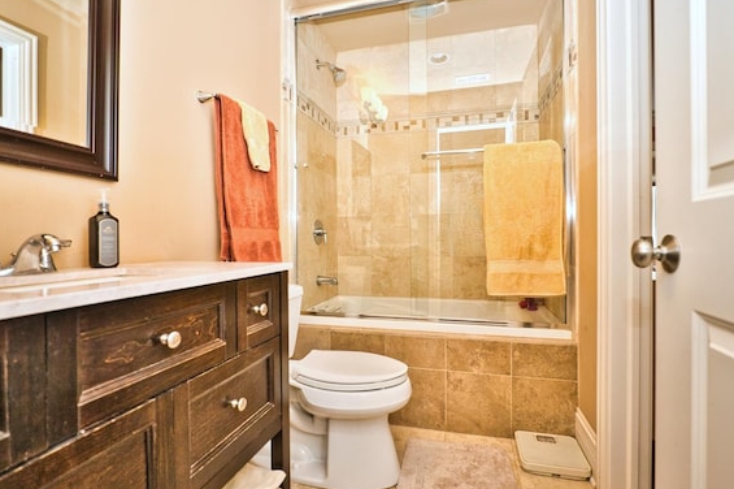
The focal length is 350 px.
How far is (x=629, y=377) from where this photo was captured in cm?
114

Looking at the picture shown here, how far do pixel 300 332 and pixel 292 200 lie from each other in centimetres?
76

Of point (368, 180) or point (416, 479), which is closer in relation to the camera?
point (416, 479)

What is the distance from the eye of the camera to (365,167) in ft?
8.46

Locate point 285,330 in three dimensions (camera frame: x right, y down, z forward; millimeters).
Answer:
(-225, 237, 966)

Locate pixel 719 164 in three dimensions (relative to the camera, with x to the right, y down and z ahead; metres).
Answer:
(0.54, -0.12, 0.53)

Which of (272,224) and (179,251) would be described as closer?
(179,251)

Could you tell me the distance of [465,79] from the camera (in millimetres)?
2372

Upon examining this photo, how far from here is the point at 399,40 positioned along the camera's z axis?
236 centimetres

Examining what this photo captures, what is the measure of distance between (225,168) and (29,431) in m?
1.02

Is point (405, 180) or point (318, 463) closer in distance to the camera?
point (318, 463)

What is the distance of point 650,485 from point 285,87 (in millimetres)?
2292

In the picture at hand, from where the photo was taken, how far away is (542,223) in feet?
5.92

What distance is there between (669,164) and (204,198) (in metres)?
1.34

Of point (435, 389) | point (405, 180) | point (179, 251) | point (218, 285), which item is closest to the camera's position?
point (218, 285)

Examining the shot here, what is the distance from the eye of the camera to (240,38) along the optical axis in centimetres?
153

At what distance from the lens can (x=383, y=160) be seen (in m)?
2.54

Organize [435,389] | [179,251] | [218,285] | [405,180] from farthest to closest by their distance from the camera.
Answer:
[405,180] → [435,389] → [179,251] → [218,285]

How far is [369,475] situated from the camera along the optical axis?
136cm

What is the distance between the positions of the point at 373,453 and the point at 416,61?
2332 mm

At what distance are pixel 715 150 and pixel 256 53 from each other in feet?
5.64

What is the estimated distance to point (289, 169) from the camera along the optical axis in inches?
79.4

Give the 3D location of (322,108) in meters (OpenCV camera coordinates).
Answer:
(-0.31, -0.95, 2.41)
